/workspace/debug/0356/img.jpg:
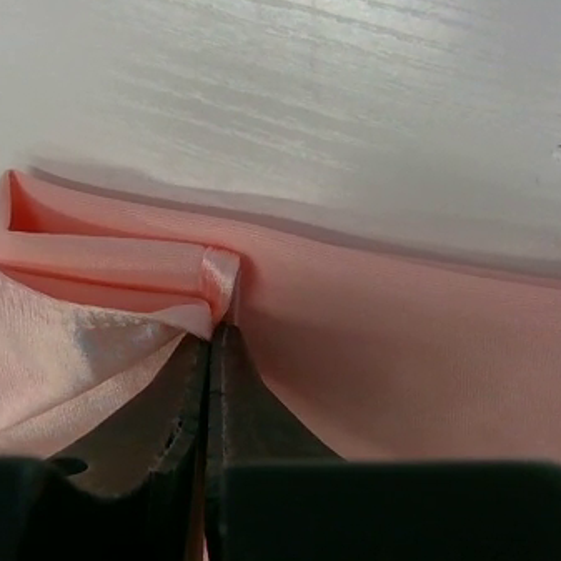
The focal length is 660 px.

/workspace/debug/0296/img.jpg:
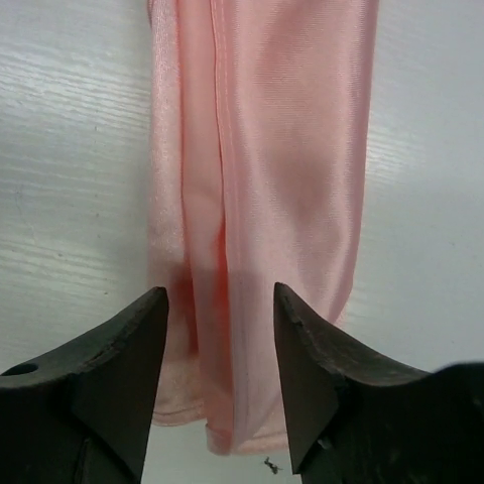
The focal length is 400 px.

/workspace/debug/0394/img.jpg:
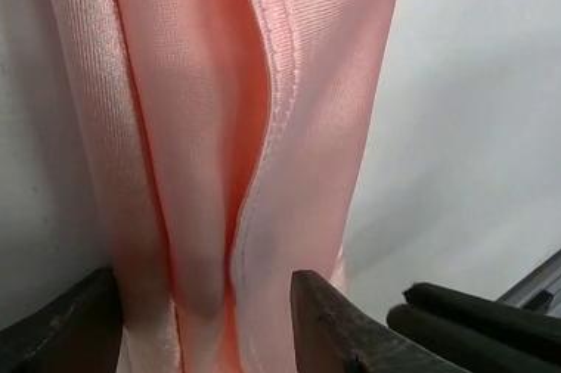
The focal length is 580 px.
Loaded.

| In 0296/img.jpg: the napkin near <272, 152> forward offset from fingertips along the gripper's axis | 5.1 cm |
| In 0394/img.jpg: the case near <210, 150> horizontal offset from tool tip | right: 0.2 cm |
